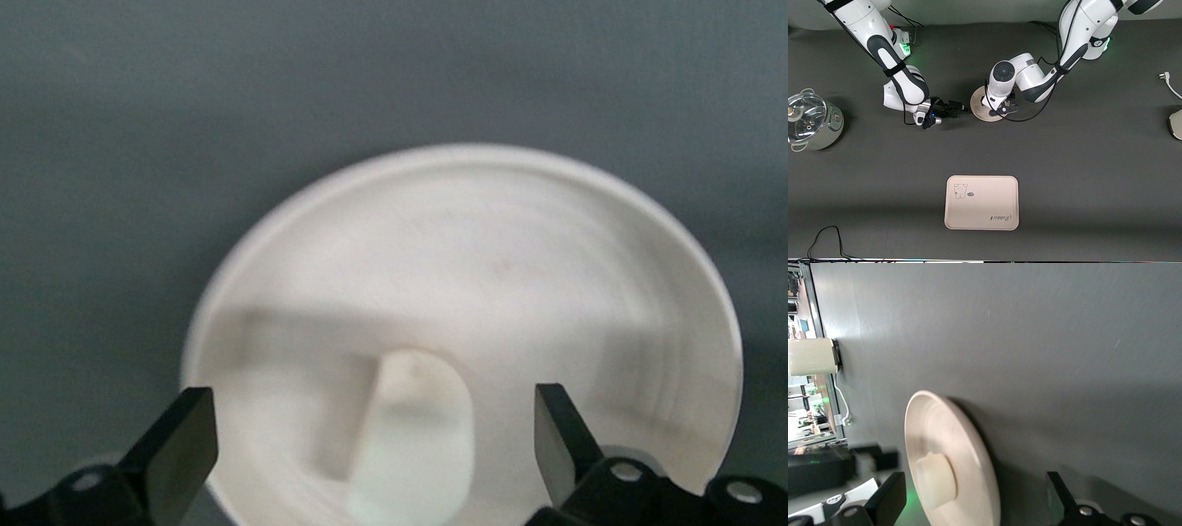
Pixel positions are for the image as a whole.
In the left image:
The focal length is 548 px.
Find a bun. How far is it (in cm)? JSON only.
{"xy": [410, 442], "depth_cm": 20.5}
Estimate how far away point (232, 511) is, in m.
0.208
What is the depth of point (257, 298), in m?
0.196
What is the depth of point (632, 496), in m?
0.098
